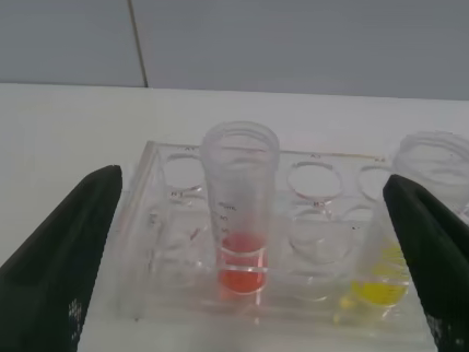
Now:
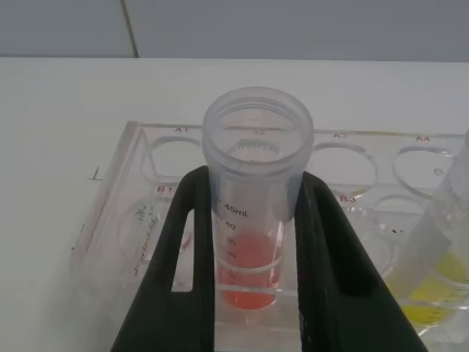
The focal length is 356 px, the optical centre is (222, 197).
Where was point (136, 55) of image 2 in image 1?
[146, 85]
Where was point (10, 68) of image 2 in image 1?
[39, 94]
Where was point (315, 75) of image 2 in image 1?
[297, 107]
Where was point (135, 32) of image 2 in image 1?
[148, 67]
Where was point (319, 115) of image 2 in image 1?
[300, 139]
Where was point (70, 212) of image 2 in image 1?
hidden
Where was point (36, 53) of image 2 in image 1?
[62, 82]
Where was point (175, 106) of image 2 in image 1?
[182, 130]
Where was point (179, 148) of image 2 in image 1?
[187, 163]
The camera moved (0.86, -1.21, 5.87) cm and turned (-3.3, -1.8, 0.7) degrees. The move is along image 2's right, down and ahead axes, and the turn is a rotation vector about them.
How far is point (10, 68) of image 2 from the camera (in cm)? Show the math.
In image 1: (39, 94)
Lens distortion: small
With the camera's turn undone = (39, 94) rotated by (3.3, 1.8, -0.7) degrees = (48, 75)
Disparity in x = 48 − 10 = 38 px
Pixels from centre = 48 − 222 = -174 px
Depth = (focal length × move right − pixels from centre × move ahead) ÷ disparity = (356 × 0.86 − (-174) × 5.87) ÷ 38 = (306.16 − (-1021.38)) ÷ 38 = 1327.54 ÷ 38 = 34.9 cm
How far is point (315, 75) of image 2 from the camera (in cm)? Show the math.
In image 1: (297, 107)
Lens distortion: small
With the camera's turn undone = (297, 107) rotated by (3.3, 1.8, -0.7) degrees = (309, 83)
Disparity in y = 83 − 75 = 8 px, too small to triangulate
Depth by eye ≈ 31.2 cm
